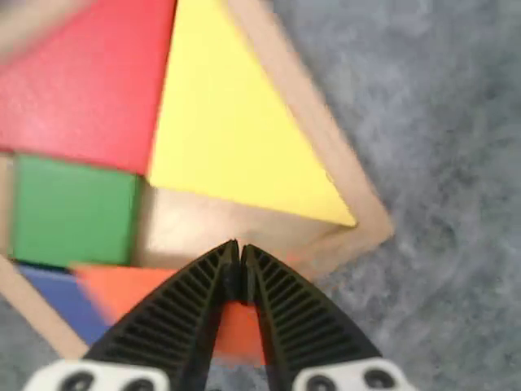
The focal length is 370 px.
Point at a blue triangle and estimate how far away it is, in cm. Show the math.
Location: (57, 285)
Opposite edges: (52, 307), (77, 284)
Apparent size = √((77 − 52)² + (307 − 284)²) = 34 px
Actual size ≈ 1.2 cm
Depth = focal length × actual size ÷ apparent size = 370 × 1.2 ÷ 34 = 13.1 cm
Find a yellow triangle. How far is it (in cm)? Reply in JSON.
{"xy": [230, 142], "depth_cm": 11.3}
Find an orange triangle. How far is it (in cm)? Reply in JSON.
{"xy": [116, 288], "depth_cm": 11.7}
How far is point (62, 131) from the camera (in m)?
0.109
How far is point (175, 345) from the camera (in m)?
0.083
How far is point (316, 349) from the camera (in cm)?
8.4
